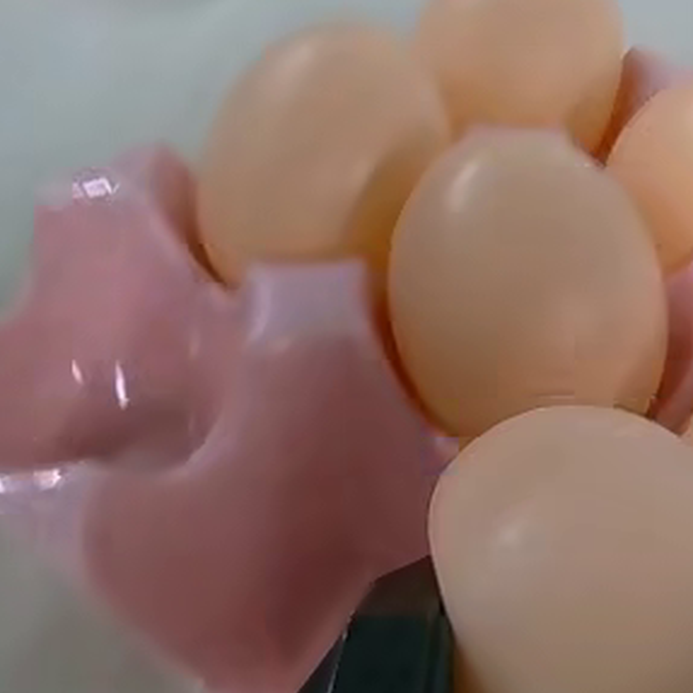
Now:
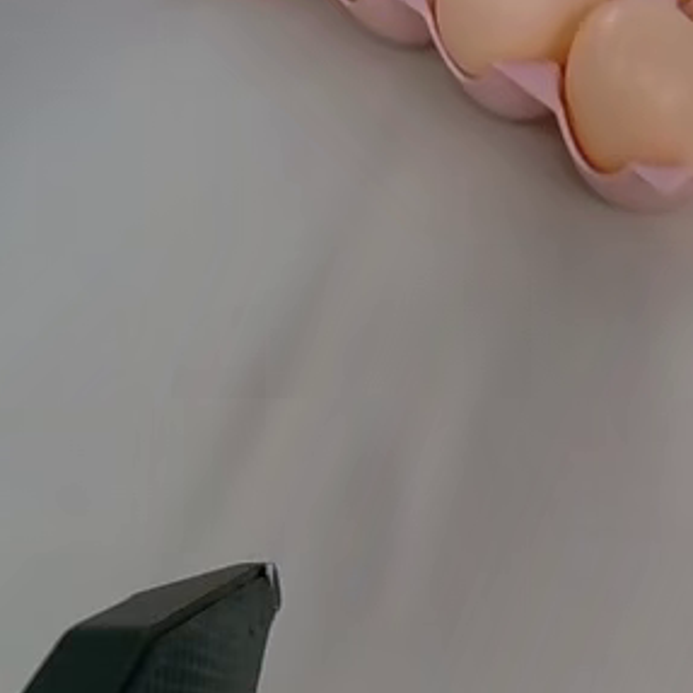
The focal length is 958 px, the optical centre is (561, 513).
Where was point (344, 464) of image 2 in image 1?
out of view
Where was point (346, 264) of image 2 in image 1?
out of view
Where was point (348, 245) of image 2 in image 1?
out of view
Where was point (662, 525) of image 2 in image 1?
out of view
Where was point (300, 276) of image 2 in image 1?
out of view
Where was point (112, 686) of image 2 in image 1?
on the gripper
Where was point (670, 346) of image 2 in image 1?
out of view
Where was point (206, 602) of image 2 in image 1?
on the gripper
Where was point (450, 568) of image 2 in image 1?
out of view
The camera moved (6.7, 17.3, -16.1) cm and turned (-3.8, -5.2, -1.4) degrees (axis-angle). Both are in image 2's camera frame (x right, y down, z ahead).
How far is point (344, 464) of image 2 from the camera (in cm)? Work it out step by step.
Match in image 1: out of view, so can't triangulate
Depth ≈ 21.1 cm
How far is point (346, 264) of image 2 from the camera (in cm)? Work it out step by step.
Match in image 1: out of view, so can't triangulate
Depth ≈ 24.0 cm
